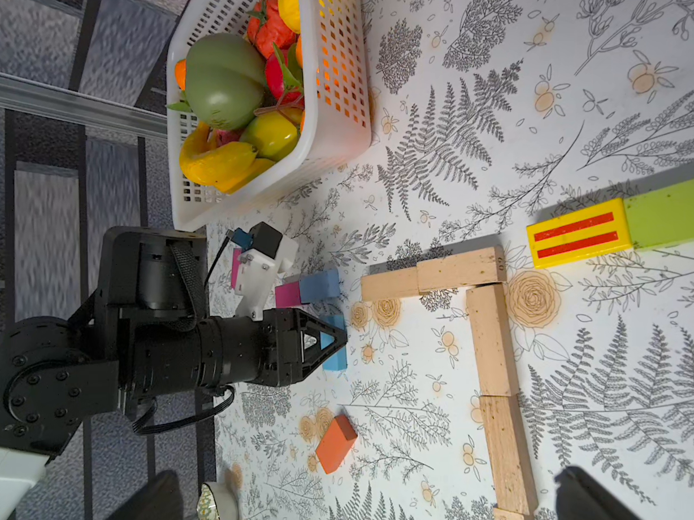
Operator: How far forward along the tool axis does the blue wooden block at (x=320, y=286) sit relative to the gripper's fingertips? Measure in mm.
Robot: Looks like 325mm.
Operator: Sideways distance, fingertips to the blue wooden block at (x=320, y=286)? Measure in mm.
Robot: That's 55mm left.
